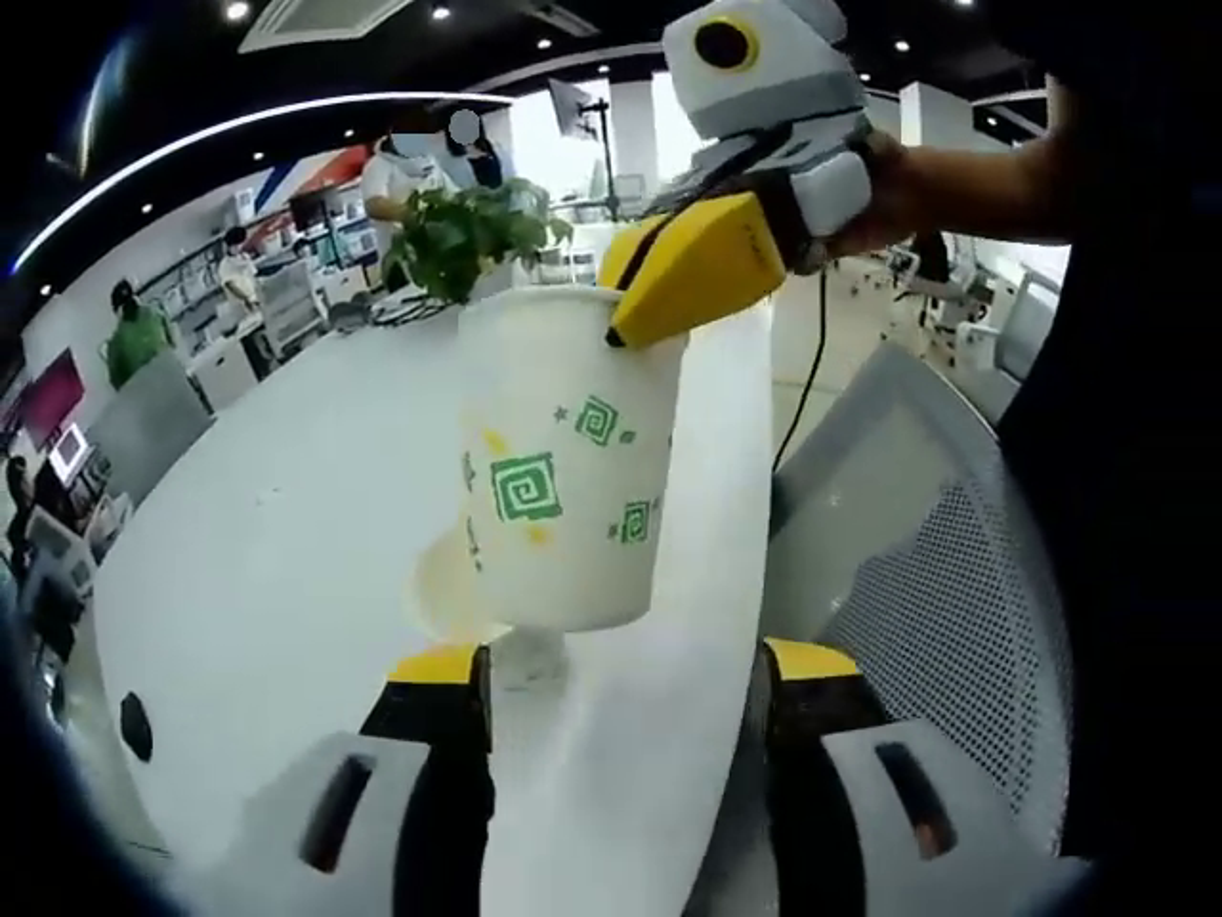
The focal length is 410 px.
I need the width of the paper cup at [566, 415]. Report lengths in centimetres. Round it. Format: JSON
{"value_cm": 6}
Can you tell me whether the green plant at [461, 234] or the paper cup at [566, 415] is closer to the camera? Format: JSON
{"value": "paper cup"}
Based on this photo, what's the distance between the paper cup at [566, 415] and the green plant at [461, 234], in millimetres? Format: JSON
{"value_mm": 714}
